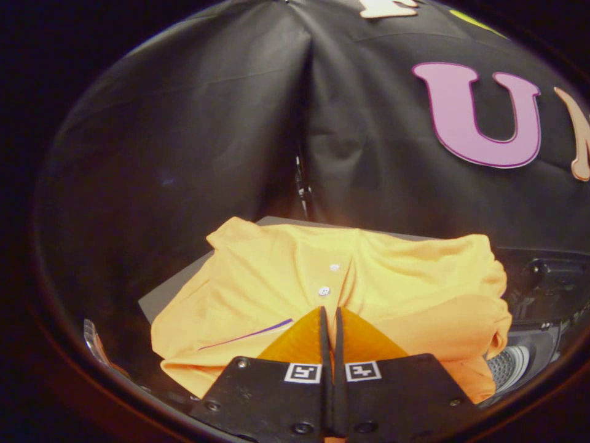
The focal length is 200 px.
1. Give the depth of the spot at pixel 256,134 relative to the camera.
About 38.5 centimetres.
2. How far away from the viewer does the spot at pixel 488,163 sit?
About 26.6 centimetres.
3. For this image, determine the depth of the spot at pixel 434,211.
About 43.2 centimetres.
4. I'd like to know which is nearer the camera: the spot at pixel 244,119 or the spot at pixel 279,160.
The spot at pixel 244,119.
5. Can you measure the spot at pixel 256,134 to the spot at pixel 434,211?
About 48.3 centimetres.
